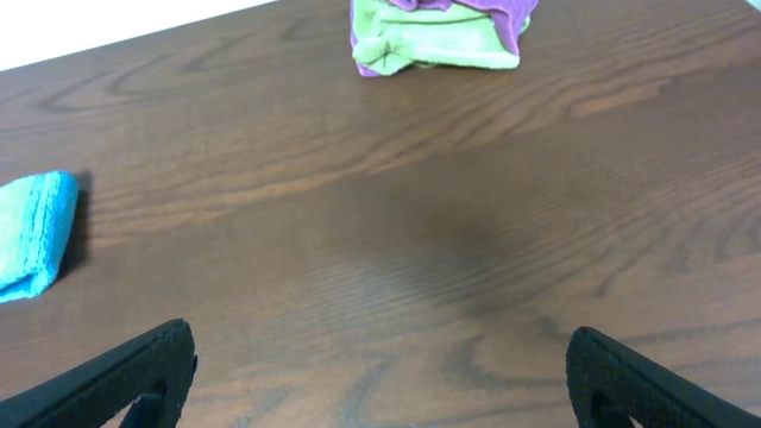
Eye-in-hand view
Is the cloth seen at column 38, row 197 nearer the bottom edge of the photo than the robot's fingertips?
No.

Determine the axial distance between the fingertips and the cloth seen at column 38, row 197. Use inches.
10.7 inches.

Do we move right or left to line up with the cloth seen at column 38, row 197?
Left.

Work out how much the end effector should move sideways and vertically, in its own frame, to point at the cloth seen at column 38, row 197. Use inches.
13.1 inches left, then 2.8 inches down.

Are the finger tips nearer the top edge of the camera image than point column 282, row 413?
Yes.

